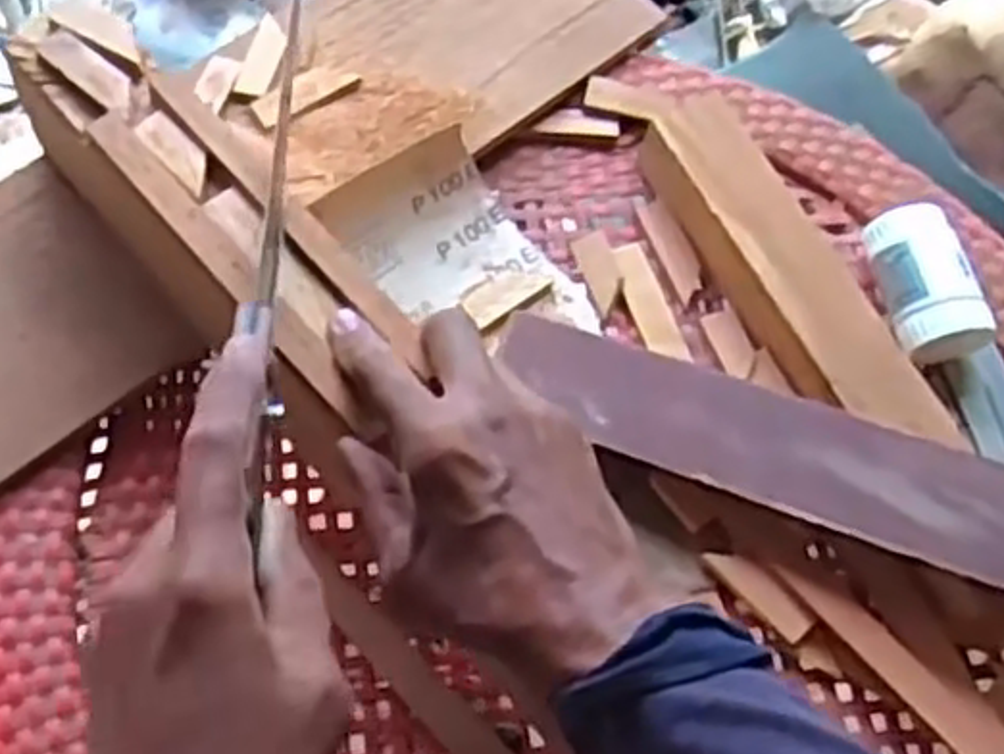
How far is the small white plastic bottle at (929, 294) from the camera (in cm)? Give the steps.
Edges: (895, 207), (960, 358)
Actual span: about 8.7 cm
Apparent span = sqrt((960 - 895)^2 + (358 - 207)^2) = 164 px
Focal length: about 1240 px
Depth = focal length * actual span / apparent span = 1240 * 8.7 / 164 = 65.8 cm
